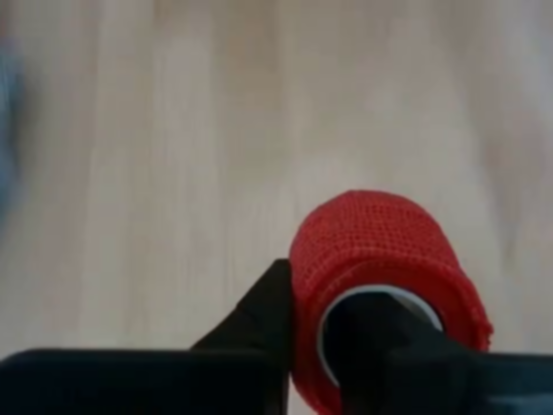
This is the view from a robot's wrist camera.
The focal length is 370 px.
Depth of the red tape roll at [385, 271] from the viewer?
3.2 inches
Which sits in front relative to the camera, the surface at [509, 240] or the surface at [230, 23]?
the surface at [509, 240]
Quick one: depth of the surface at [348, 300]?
3.1 inches
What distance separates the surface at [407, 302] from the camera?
3.2 inches
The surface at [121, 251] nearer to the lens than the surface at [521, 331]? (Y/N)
N
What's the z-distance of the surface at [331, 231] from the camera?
3.6 inches
